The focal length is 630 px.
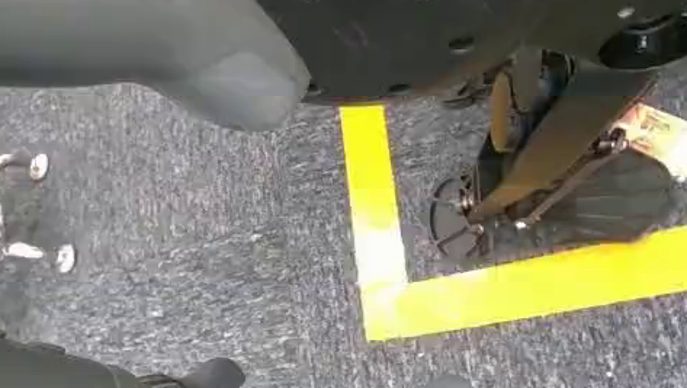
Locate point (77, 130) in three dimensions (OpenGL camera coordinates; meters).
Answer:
(-0.477, 0.114, -1.111)

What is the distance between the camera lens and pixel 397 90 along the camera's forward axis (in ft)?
0.753

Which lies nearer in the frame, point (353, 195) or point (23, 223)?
point (353, 195)

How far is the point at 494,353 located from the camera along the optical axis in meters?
0.678

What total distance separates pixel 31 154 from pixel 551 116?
1.044m

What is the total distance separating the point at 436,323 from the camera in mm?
716

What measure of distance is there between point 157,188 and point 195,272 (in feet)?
0.541

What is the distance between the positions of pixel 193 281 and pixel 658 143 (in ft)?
2.029

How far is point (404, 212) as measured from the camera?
2.524 ft

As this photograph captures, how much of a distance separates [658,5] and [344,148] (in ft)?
1.886

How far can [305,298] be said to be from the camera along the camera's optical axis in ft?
2.648

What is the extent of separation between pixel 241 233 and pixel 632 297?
1.645 feet

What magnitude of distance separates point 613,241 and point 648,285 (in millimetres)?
53

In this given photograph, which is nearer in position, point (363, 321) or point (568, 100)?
point (568, 100)

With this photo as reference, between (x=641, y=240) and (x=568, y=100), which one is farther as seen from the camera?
(x=641, y=240)

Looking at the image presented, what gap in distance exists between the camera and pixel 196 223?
92.7 centimetres

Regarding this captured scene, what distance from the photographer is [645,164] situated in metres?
0.639

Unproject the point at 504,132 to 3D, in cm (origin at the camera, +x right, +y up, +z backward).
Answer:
(11.2, 4.2, -45.2)

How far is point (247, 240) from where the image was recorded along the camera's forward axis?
87.4 cm

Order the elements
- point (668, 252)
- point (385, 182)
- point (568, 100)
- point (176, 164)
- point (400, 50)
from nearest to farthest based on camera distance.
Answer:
1. point (400, 50)
2. point (568, 100)
3. point (668, 252)
4. point (385, 182)
5. point (176, 164)

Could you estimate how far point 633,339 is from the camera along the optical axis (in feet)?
2.035

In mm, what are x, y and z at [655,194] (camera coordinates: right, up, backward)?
(304, -1, -631)

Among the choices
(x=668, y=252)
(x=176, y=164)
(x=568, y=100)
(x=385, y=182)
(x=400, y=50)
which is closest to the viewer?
(x=400, y=50)
